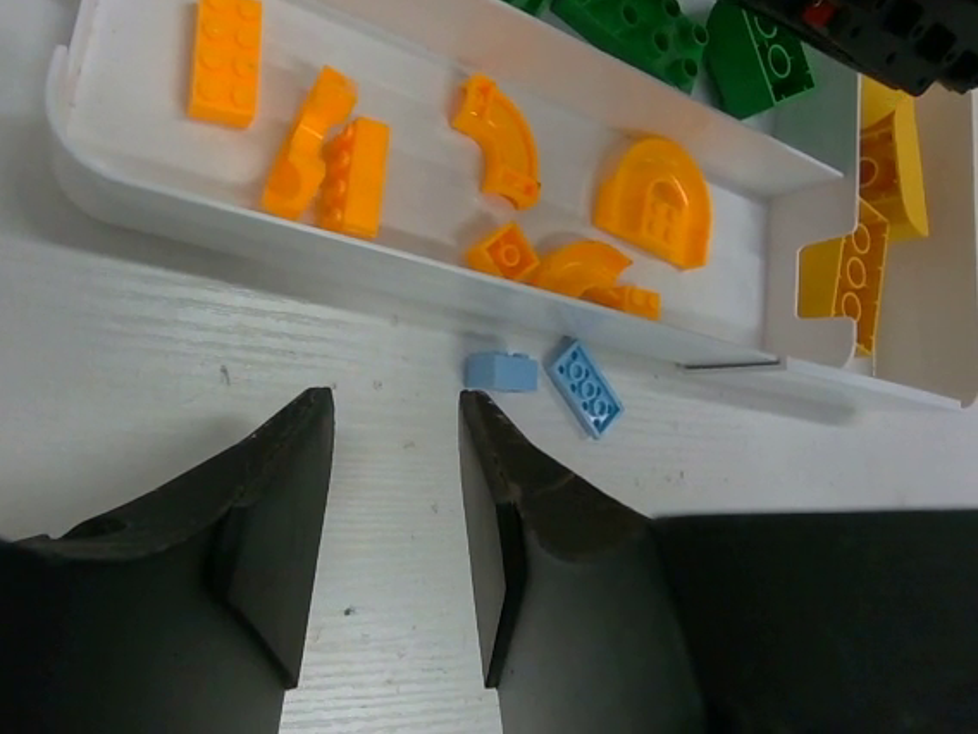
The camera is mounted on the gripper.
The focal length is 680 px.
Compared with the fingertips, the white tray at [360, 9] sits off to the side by 0.5 inches to the left.
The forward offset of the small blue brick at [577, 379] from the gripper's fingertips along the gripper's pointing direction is 1.9 inches.
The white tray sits 7.6 inches from the camera.
